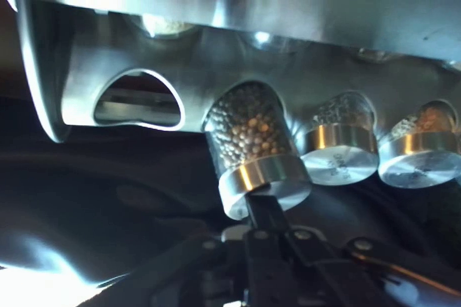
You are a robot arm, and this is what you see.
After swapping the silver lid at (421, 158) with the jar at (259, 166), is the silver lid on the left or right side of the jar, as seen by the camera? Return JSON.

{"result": "left"}

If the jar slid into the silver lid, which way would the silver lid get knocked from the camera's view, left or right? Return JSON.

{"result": "right"}

